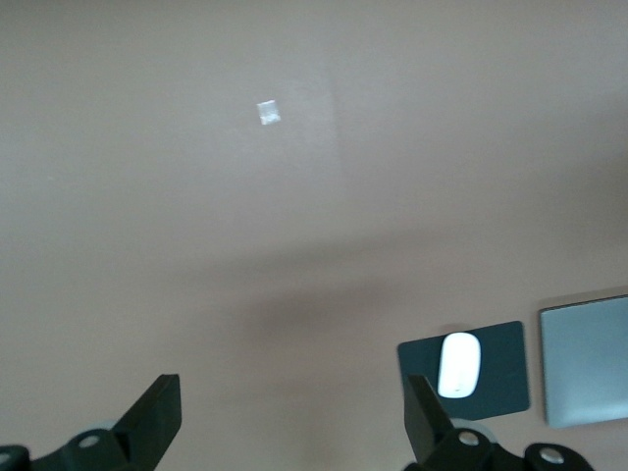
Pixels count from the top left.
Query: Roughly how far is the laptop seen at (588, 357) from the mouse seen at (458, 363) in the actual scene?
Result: ~22.0 centimeters
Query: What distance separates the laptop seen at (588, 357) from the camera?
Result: About 61.3 centimeters from the camera.
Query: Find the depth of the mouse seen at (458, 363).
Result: 59.4 centimeters or so.
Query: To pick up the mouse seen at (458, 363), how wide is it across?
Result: I'd say 6.4 centimeters.
